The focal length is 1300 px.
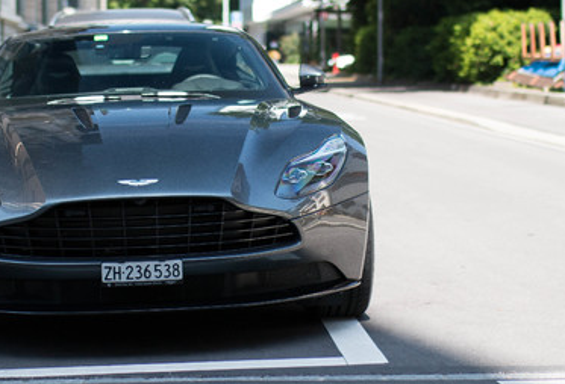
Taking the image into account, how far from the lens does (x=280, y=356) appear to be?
17.7 ft

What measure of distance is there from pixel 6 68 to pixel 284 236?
2377 millimetres

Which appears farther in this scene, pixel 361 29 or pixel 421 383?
pixel 361 29

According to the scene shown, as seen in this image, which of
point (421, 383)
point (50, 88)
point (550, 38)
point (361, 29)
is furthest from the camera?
point (361, 29)

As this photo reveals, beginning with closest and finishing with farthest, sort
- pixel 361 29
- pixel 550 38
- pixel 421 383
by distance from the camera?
pixel 421 383, pixel 550 38, pixel 361 29

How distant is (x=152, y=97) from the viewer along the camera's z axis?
6473 mm

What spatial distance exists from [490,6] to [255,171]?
105 ft

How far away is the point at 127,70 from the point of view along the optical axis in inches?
273

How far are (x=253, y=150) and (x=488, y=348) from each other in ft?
4.33

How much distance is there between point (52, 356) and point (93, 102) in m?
1.46

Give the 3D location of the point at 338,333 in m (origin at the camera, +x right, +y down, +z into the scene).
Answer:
(0.25, 0.63, 5.83)

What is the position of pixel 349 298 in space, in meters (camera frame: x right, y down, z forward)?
(0.30, 0.48, 5.87)

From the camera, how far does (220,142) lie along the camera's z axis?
552cm

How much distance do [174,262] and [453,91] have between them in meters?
29.2

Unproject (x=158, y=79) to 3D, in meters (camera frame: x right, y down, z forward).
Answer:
(-0.66, -0.60, 6.90)

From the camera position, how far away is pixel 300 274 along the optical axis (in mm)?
5420

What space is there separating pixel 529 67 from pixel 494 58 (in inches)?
90.7

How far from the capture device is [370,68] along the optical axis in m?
45.1

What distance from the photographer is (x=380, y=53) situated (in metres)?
41.1

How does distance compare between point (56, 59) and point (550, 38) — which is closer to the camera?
point (56, 59)

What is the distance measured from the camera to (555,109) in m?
24.4

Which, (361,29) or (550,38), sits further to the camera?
(361,29)

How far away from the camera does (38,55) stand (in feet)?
23.1
